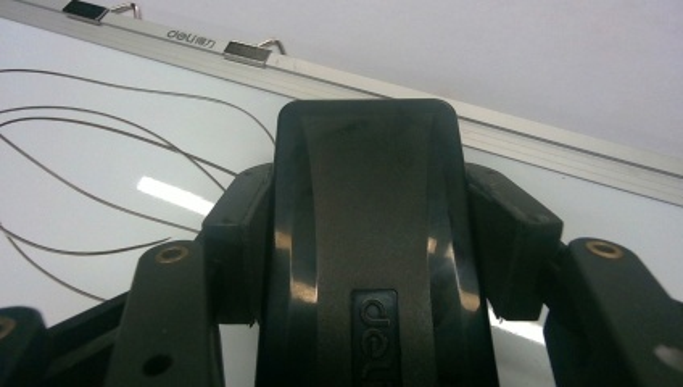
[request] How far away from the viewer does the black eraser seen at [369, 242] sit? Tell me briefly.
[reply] It's about 78 millimeters away.
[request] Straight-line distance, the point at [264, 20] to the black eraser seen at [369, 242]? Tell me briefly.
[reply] Close to 135 millimeters.
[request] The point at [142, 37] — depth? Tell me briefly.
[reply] Somewhere near 148 millimeters.
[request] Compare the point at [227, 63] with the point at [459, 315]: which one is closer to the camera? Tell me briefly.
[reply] the point at [459, 315]
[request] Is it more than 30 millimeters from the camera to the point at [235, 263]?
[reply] yes
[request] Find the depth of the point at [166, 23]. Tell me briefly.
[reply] 167 millimeters.
